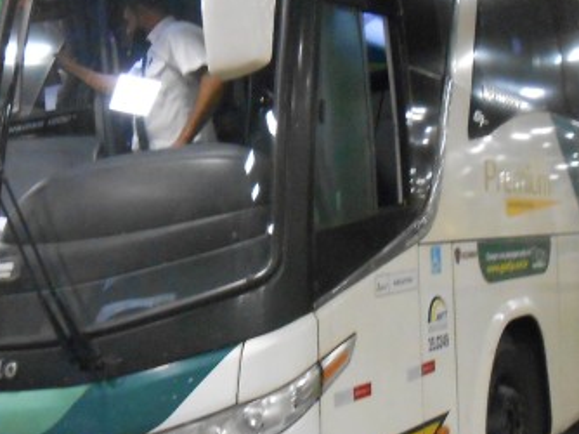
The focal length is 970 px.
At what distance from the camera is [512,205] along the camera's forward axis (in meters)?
5.41

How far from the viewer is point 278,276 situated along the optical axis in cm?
339

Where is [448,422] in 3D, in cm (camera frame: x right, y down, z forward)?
(72, 93, 448)

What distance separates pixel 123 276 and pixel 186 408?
0.54 metres

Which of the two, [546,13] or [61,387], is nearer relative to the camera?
[61,387]

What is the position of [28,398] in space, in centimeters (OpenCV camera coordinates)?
(-92, 64, 340)

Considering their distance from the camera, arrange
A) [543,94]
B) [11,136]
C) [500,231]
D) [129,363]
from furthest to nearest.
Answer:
[543,94]
[500,231]
[11,136]
[129,363]

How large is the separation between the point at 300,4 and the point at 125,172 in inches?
36.3

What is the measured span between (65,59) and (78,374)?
160 cm

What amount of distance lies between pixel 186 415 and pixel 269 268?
0.58 meters

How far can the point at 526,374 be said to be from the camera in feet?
18.9

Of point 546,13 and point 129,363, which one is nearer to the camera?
point 129,363

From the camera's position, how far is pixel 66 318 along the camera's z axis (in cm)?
339

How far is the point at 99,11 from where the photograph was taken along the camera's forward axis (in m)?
4.32

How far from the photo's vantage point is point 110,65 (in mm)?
4329

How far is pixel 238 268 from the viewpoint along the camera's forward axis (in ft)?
11.2

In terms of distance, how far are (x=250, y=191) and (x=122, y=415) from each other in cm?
91

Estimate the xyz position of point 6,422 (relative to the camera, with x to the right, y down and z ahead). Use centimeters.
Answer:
(-101, 73, 342)

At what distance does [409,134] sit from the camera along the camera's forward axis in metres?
4.28

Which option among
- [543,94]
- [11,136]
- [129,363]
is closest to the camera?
[129,363]

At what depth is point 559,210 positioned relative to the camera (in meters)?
6.25

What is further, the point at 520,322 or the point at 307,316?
the point at 520,322

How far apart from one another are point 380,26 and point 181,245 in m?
1.37
